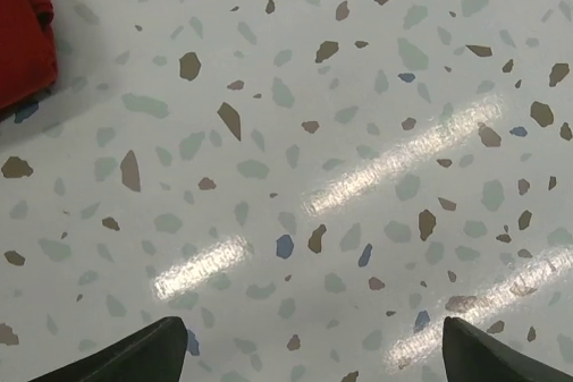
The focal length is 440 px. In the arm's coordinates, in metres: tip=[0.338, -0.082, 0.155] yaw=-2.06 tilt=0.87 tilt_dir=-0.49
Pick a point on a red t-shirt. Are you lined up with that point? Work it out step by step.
Red t-shirt: pixel (6, 40)
Spot straight below the gripper: (319, 296)
Error right in the image ≈ -0.166 m
Error up in the image ≈ 0.138 m
Image right, in the arm's axes = (cos(yaw), sin(yaw)) = (cos(-2.06), sin(-2.06)) = (-0.470, -0.883)
Image up, in the arm's axes = (-sin(yaw), cos(yaw)) = (0.883, -0.470)
Move = error right * image right + error up * image up = -0.166 * (-0.470, -0.883) + 0.138 * (0.883, -0.470) = (0.200, 0.082) m
New position = tip + move = (0.338, -0.082) + (0.200, 0.082) = (0.538, 0.000) m
Length of the move = sqrt(0.200^2 + 0.082^2) = 0.216 m
Lined up (within 0.02 m)? 0.216 >= 0.02, so no
